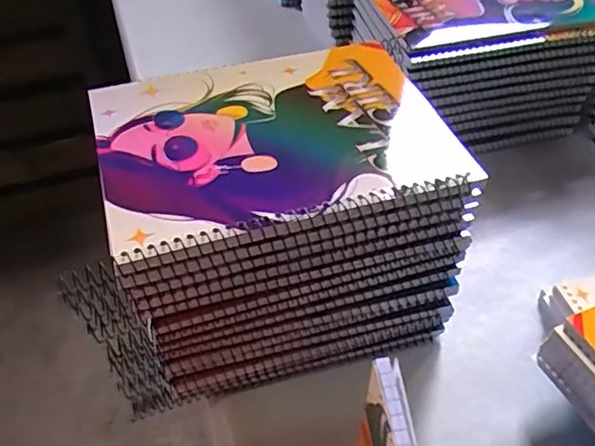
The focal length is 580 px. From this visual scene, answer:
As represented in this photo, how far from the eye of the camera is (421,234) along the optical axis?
32.8 centimetres

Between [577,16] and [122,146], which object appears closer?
[122,146]

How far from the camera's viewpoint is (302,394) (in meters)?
0.40

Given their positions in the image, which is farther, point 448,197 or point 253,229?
point 448,197

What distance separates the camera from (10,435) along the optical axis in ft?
3.87

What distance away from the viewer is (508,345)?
42.3 centimetres

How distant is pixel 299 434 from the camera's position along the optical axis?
0.38 m

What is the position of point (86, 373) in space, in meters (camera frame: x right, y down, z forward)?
(-0.455, 0.325, 1.240)

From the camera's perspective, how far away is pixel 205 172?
0.31 m

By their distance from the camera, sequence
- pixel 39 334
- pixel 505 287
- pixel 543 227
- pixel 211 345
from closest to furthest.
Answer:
pixel 211 345
pixel 505 287
pixel 543 227
pixel 39 334

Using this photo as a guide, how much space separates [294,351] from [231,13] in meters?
0.67

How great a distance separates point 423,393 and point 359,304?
0.09 m

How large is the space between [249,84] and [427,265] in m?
0.16

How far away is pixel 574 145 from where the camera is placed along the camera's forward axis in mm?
565

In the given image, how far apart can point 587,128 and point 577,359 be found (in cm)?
30.1

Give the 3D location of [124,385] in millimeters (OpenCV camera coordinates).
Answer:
(-104, 98, 346)

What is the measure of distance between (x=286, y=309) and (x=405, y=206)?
0.317ft

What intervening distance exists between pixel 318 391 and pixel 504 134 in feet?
1.06

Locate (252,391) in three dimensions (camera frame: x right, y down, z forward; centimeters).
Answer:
(-3.1, 11.6, 39.7)

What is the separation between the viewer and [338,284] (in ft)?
1.13

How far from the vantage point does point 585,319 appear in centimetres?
36.1

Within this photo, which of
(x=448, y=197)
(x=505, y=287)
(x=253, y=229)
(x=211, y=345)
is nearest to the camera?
(x=253, y=229)

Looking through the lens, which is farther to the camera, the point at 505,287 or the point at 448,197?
the point at 505,287
